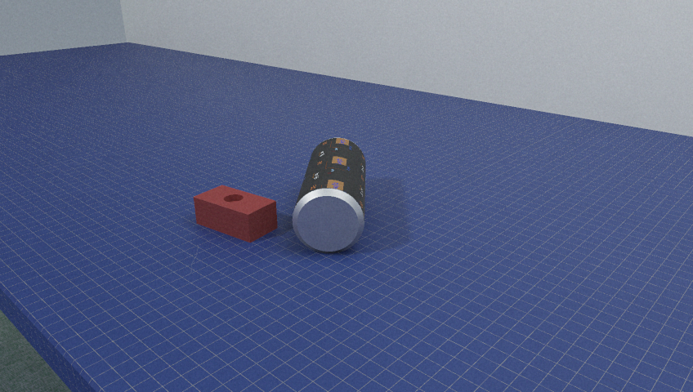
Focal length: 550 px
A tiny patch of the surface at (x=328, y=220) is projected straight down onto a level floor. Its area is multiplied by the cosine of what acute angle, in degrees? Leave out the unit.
90

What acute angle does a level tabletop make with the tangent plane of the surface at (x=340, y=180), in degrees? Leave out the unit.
18

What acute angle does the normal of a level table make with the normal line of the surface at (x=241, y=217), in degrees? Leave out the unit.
89

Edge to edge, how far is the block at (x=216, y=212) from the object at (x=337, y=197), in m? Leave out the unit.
0.019

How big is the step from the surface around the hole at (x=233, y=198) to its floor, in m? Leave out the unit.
0.006

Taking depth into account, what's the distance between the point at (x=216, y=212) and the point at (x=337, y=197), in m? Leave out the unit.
0.113

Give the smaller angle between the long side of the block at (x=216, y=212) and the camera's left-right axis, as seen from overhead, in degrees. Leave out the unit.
35

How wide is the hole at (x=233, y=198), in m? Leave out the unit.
0.016

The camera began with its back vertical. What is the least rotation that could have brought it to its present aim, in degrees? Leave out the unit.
23

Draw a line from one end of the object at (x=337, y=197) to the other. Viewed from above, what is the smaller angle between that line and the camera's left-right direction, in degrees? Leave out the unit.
88

